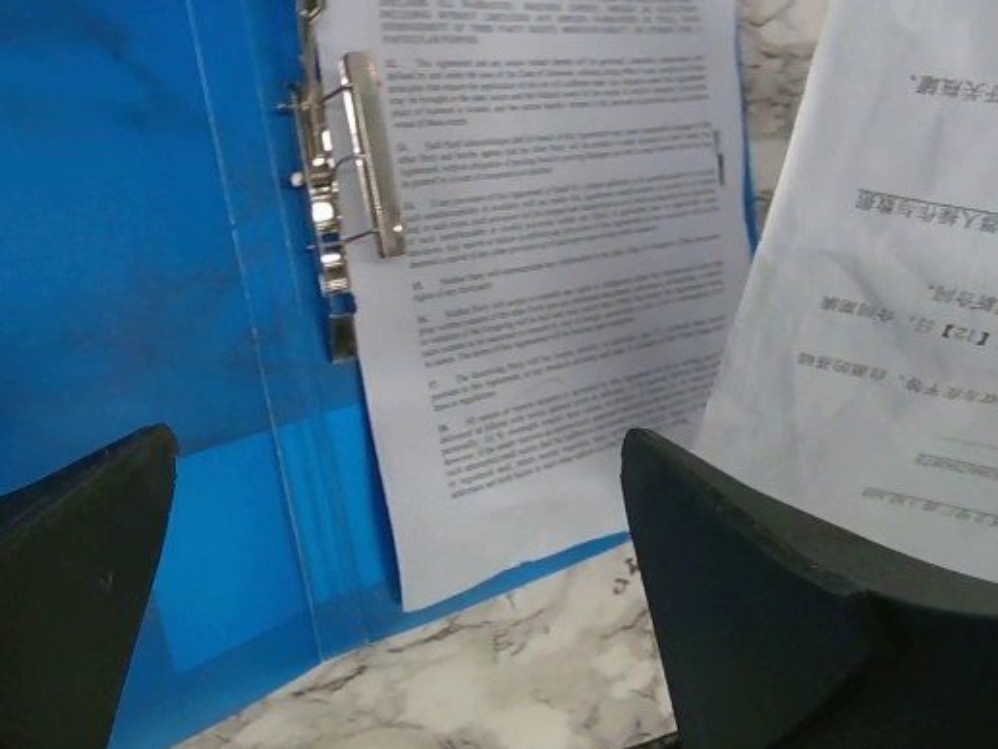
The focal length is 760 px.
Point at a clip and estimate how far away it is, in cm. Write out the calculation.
Pixel: (371, 157)
Endpoints: (301, 168), (391, 153)
Apparent size = sqrt((391 - 301)**2 + (168 - 153)**2) = 91 px
True size ~ 3.1 cm
Depth = focal length * true size / apparent size = 760 * 3.1 / 91 = 25.9 cm
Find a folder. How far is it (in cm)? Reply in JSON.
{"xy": [66, 244], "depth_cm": 23.4}
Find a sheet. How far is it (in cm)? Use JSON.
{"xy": [547, 22], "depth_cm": 30.5}
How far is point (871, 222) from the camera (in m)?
0.174
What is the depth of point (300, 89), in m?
0.255
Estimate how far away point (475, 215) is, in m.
0.297
